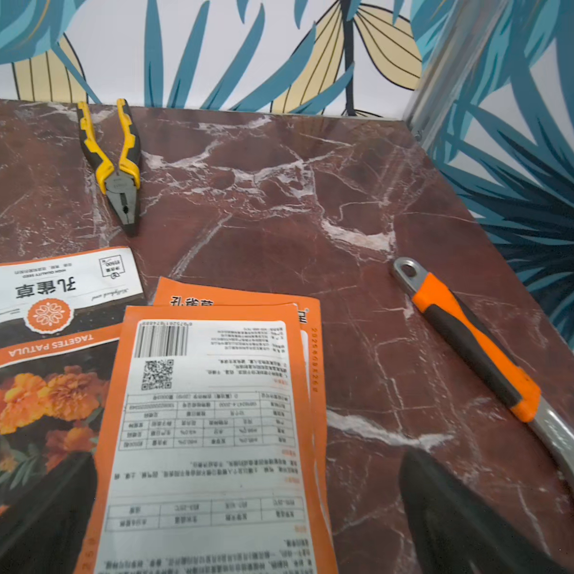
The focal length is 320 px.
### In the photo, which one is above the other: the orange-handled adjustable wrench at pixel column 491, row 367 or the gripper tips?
the orange-handled adjustable wrench at pixel column 491, row 367

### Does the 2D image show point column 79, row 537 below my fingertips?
yes

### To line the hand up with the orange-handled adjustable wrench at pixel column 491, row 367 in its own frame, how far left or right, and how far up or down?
6.1 inches right, 1.9 inches down

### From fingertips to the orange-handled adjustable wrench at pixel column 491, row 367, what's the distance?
7.5 inches

